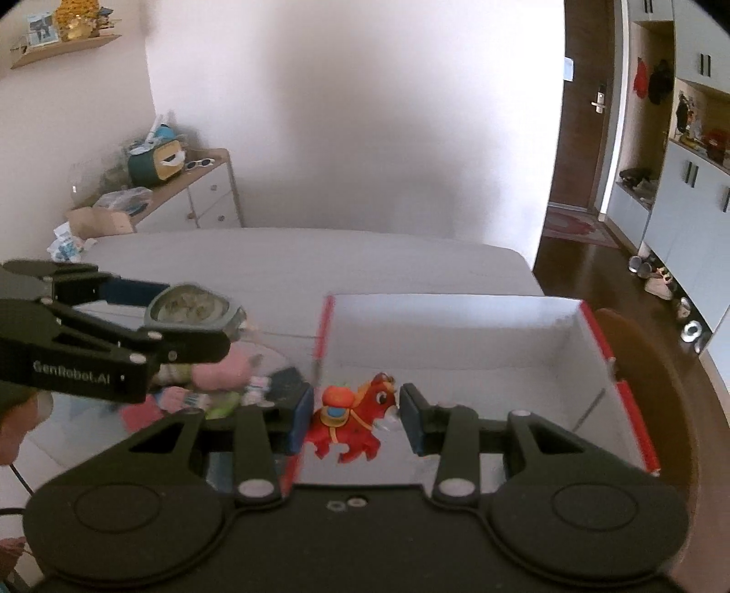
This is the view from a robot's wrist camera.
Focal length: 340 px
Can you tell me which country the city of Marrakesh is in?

Morocco

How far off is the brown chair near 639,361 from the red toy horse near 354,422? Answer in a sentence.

The 3D distance between the red toy horse near 354,422 and the brown chair near 639,361 comes to 44.3cm.

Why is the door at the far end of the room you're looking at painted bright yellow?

It isn't yellow; it's dark brown.

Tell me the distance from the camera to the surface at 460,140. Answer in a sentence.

From where the picture was taken, the surface at 460,140 is about 99.0cm away.

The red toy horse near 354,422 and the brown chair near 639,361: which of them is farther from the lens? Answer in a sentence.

Of the two, the red toy horse near 354,422 and the brown chair near 639,361, the farther is the brown chair.

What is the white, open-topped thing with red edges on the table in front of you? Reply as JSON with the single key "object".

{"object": "box"}

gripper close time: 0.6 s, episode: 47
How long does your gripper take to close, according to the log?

0.6 seconds

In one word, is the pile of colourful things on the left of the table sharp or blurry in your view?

Blurry

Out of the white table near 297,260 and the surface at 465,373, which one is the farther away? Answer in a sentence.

Ranking the white table near 297,260 and the surface at 465,373 by depth, the farther comes out as the white table near 297,260.

